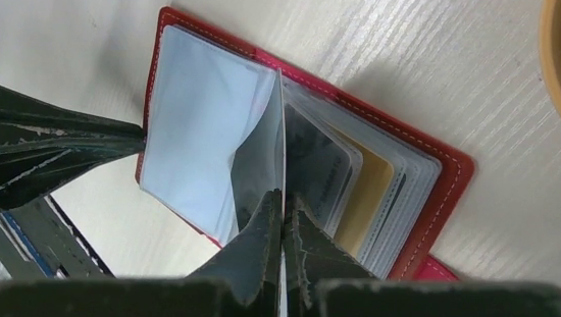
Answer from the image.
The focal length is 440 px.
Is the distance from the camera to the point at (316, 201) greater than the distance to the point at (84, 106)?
no
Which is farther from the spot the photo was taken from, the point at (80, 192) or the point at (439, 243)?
the point at (80, 192)
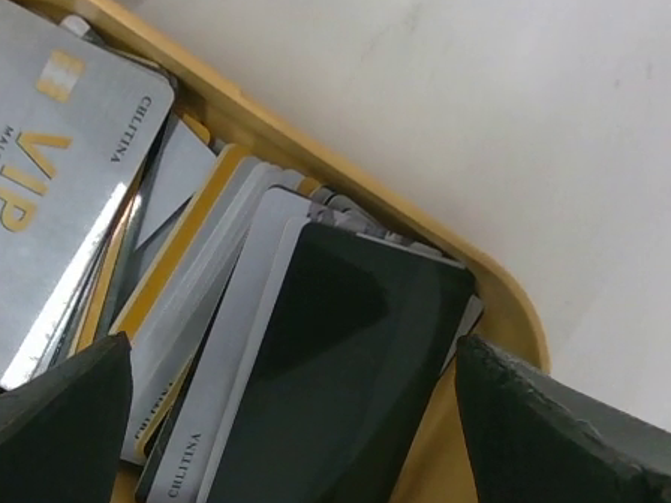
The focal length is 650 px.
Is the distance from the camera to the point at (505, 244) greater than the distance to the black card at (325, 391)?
yes
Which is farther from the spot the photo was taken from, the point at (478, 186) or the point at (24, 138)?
the point at (478, 186)
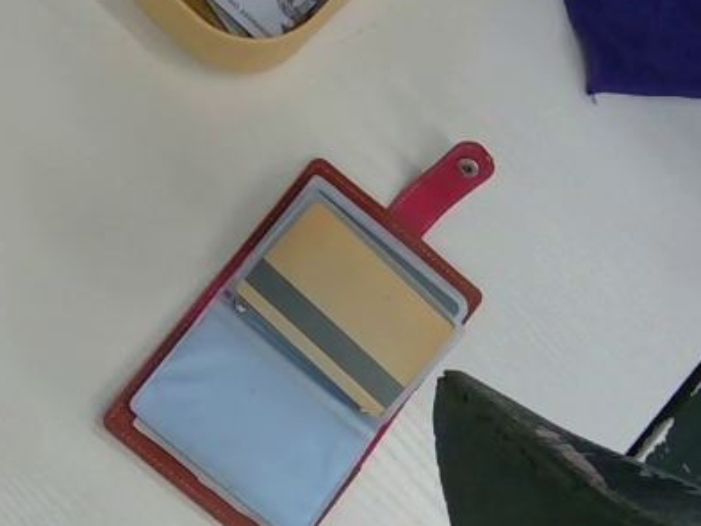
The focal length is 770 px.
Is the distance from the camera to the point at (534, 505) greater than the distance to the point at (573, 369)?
no
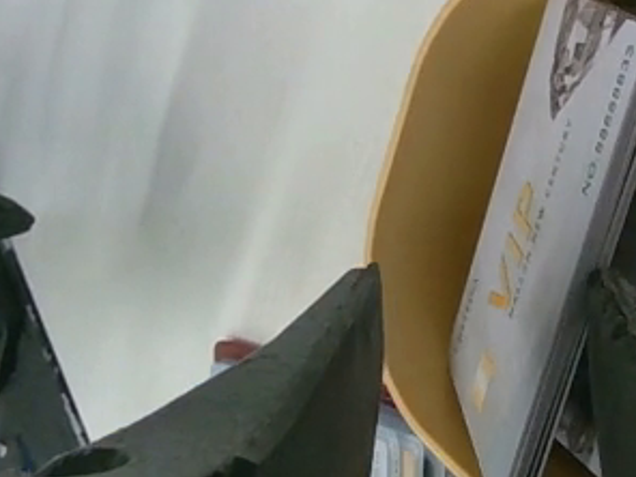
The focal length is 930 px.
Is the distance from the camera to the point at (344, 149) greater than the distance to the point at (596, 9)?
yes
